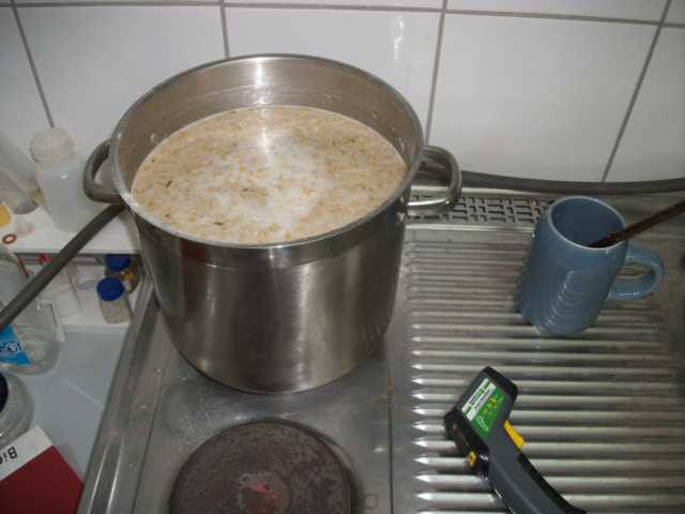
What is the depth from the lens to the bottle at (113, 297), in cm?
63.5
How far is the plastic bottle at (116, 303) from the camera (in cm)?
63.5
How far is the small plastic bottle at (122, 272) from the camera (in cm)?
66.2
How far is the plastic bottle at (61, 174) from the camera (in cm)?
62.9
